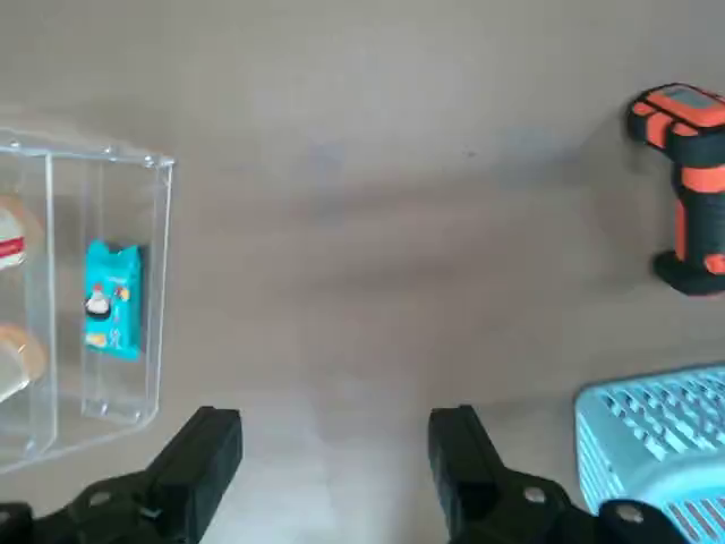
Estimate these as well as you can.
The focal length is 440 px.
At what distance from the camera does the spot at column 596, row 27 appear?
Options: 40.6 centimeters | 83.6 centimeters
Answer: 40.6 centimeters
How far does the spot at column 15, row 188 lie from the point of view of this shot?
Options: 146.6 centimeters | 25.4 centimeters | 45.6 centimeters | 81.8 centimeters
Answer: 45.6 centimeters
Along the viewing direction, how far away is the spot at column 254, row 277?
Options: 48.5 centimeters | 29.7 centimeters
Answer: 48.5 centimeters
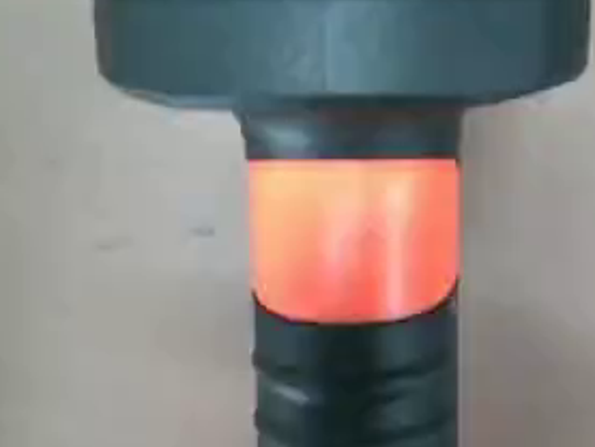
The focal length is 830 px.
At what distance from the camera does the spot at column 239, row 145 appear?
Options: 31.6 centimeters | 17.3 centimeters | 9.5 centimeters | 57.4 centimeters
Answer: 31.6 centimeters
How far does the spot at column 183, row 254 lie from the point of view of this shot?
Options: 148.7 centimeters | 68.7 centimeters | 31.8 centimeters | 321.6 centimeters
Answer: 31.8 centimeters
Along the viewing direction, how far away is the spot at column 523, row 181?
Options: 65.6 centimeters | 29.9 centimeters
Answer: 29.9 centimeters
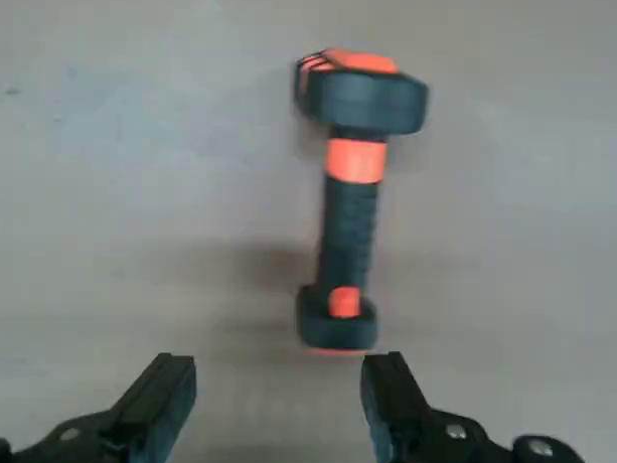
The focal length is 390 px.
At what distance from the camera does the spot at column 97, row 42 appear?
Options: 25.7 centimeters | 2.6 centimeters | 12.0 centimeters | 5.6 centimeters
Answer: 25.7 centimeters
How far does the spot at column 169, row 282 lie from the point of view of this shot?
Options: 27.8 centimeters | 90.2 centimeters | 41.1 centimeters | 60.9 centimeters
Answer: 27.8 centimeters
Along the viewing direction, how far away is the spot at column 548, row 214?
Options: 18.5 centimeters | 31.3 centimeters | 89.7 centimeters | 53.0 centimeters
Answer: 31.3 centimeters
